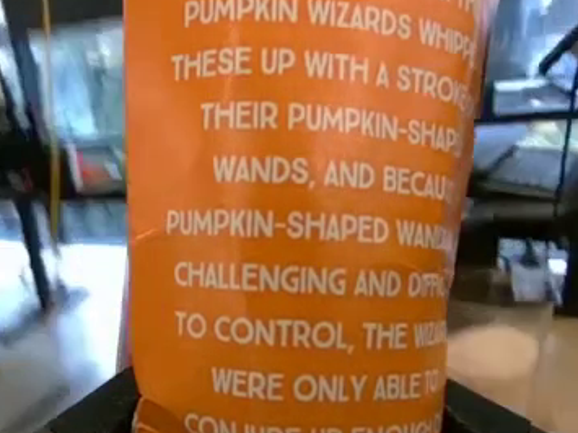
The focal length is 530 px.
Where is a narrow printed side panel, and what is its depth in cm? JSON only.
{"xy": [295, 363], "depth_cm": 6.6}
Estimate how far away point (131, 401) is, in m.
0.08
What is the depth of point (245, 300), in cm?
6.6
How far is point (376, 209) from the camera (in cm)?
6.6
